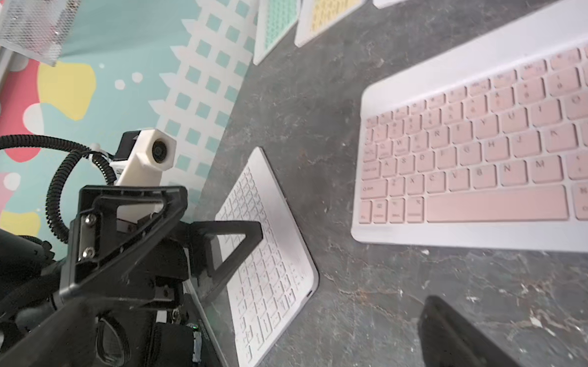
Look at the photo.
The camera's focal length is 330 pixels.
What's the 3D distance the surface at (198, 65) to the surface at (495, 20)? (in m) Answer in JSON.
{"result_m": 0.592}
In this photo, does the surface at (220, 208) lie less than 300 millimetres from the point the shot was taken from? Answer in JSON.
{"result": false}
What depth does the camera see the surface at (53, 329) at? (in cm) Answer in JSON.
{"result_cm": 8.0}
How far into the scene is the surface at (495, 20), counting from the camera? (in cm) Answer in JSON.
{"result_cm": 27.1}
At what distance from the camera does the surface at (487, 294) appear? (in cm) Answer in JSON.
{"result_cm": 23.6}
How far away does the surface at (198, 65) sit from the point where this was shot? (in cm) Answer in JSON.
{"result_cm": 71.1}
